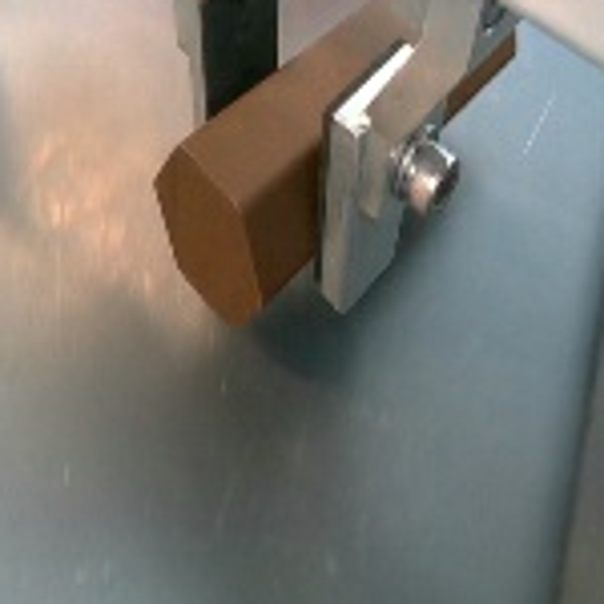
Is the peg @ (x=251, y=183) less than 20 cm away from where the picture was taken?
A. Yes
B. No
A. Yes
For this image, determine the depth of point (x=537, y=247).
A. 9 cm
B. 18 cm
B. 18 cm
Who is nearer to the camera, point (x=102, y=493) or point (x=533, y=219)?
A. point (x=533, y=219)
B. point (x=102, y=493)
B. point (x=102, y=493)
